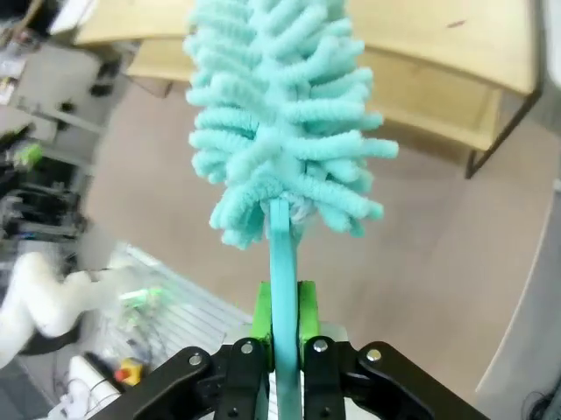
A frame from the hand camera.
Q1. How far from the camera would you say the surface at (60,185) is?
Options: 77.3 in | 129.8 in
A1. 77.3 in

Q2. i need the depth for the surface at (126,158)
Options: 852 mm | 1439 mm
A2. 852 mm

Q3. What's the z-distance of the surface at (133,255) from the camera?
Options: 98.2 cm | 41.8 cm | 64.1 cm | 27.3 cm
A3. 98.2 cm

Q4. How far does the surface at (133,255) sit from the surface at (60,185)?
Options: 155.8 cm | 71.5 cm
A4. 155.8 cm

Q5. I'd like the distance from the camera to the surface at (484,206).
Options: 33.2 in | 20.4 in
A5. 20.4 in

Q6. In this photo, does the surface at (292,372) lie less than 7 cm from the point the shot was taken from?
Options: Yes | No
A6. No

